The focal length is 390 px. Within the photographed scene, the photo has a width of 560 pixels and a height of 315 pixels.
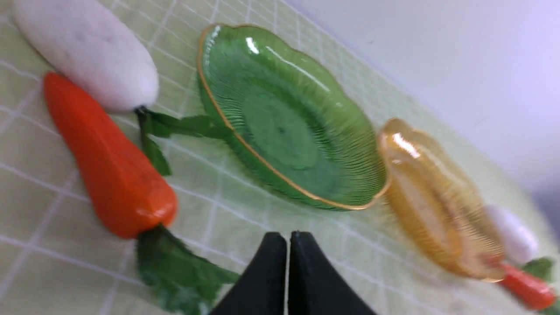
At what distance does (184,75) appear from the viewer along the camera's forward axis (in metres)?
0.378

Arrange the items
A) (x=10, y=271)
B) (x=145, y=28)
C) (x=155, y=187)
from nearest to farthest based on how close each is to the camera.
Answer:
(x=10, y=271)
(x=155, y=187)
(x=145, y=28)

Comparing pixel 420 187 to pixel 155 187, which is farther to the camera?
pixel 420 187

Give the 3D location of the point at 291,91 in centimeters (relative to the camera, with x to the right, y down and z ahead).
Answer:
(1.2, -8.7, 48.0)

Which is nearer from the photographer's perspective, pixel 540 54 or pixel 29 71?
pixel 29 71

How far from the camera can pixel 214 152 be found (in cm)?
33.5

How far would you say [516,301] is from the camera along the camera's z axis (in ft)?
1.948

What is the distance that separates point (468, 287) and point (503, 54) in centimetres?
52.0

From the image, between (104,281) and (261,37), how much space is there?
0.322 metres

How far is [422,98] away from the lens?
0.871 m

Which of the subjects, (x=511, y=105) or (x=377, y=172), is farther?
(x=511, y=105)

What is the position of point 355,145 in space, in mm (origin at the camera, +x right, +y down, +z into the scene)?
(88, -21, 476)

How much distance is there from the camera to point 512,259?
2.130ft

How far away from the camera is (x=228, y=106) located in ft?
1.272

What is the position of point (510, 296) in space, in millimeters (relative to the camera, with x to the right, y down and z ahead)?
(339, 199, 587)

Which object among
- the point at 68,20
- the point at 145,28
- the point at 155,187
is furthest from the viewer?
the point at 145,28

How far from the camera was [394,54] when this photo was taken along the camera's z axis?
0.802 meters

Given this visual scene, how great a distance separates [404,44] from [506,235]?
1.315 ft

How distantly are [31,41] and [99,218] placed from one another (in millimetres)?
142

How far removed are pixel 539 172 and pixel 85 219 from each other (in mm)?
1101

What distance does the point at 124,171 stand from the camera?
0.739 feet

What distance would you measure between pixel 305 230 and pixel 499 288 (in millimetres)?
393

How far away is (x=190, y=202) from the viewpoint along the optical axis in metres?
0.285
